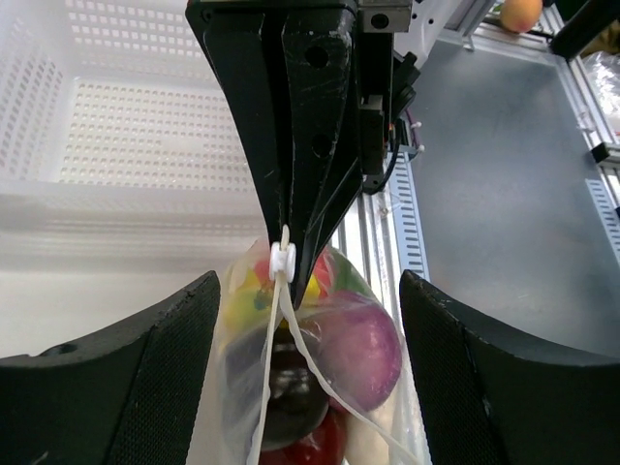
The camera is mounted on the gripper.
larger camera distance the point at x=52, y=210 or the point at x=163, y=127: the point at x=163, y=127
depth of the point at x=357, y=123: 16.6 centimeters
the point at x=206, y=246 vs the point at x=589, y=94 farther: the point at x=589, y=94
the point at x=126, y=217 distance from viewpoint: 41.2 centimeters
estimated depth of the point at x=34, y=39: 40.9 centimeters
